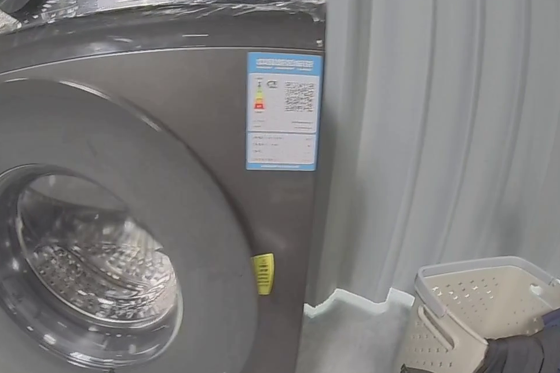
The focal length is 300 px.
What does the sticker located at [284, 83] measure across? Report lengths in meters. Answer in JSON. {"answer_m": 0.066}
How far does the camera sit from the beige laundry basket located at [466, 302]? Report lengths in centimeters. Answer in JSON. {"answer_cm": 64.0}
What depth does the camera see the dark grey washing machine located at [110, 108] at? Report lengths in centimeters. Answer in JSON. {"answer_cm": 22.4}
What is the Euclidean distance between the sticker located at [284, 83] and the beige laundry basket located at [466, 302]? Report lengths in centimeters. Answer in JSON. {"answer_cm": 71.4}
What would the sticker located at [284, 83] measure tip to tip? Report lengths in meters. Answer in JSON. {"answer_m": 0.107}
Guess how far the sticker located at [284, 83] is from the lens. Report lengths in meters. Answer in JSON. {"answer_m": 0.254}
